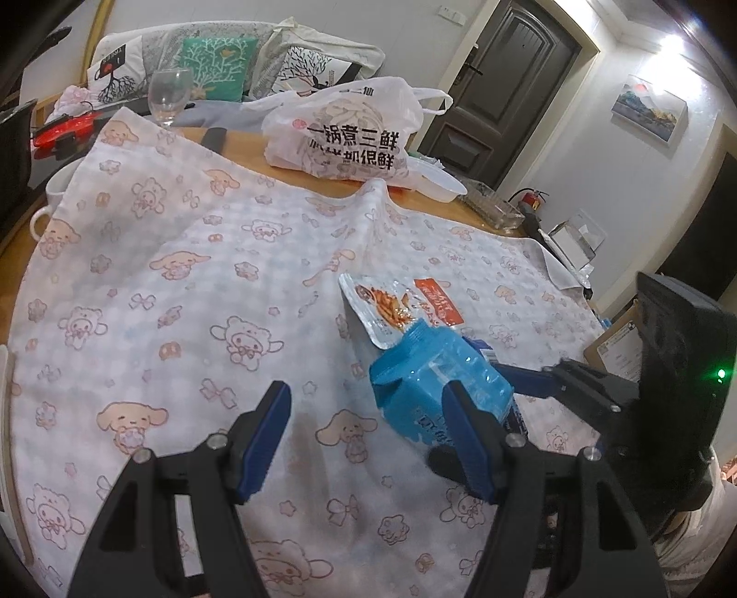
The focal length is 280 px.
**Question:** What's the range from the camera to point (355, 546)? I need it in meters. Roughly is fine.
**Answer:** 0.10m

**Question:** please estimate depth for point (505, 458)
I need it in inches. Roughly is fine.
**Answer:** 3in

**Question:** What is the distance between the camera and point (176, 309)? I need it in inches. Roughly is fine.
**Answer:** 6in

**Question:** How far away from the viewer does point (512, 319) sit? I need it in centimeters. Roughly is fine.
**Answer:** 31cm

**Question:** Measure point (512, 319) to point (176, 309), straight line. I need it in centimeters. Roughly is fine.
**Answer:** 33cm

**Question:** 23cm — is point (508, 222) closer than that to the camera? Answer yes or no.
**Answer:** no

